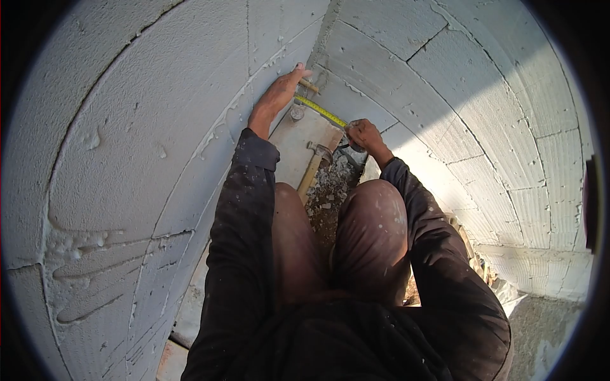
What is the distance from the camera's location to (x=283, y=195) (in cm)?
37.4

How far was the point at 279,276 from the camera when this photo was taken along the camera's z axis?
1.115 ft

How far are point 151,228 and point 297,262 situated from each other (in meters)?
0.260

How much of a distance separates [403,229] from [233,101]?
15.03 inches

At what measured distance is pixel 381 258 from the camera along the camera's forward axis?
1.146 ft

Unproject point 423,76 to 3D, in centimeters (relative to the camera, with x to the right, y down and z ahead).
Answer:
(31.6, -33.1, 34.7)

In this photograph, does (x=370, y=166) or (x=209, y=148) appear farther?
(x=370, y=166)

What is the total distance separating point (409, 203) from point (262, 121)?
0.330m

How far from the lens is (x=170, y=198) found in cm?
24.2

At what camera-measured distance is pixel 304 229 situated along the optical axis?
380 mm

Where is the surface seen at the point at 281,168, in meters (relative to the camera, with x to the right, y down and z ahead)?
(-0.073, -0.138, 0.727)

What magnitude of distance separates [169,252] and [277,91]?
1.246ft

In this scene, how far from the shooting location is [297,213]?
378 mm

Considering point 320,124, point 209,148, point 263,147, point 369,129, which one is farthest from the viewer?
point 320,124

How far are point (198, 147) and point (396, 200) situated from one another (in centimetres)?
35.4

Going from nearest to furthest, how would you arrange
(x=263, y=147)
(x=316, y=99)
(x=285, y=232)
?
(x=263, y=147)
(x=285, y=232)
(x=316, y=99)

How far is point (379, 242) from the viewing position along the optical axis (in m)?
0.346

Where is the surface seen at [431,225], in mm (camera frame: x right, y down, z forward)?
(249, 39, 310)

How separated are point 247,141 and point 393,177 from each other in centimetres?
30.9

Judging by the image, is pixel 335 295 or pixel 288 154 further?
pixel 288 154

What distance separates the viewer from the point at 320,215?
76.0 cm

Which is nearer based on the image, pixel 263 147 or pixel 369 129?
pixel 263 147

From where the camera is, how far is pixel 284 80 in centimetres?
32.7
